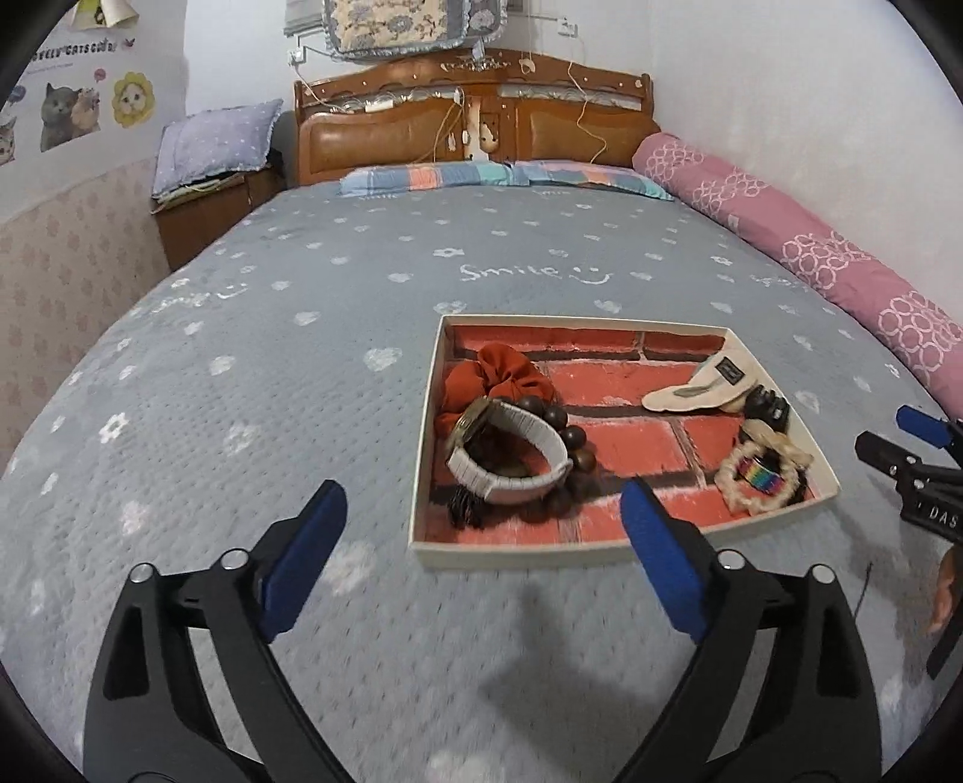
If the robot picked up the pillow at (563, 172) and set it down at the white-strap watch, would the object move farther from the camera or closer to the camera? Answer: Closer
On the screen, to get to the pillow at (563, 172), which vertical direction does the orange scrunchie need to take? Answer: Up
Someone wants to drag the pillow at (563, 172) to the wooden headboard at (416, 123). Do they drag it right or left in the picture? Answer: Left
To get to the white-strap watch, does the pillow at (563, 172) need to travel up or down in the frame? Answer: Down
Depth from the camera, the white-strap watch as reference: is the orange scrunchie closer or farther? Answer: Farther
For the white-strap watch at (503, 490) to reach the location of the wooden headboard at (416, 123), what distances along the camera's left/right, up/down and forward/back are needed? (Unit: centimetres) Answer: Left: 29.9 cm / up: 119.9 cm / forward: 113.5 cm
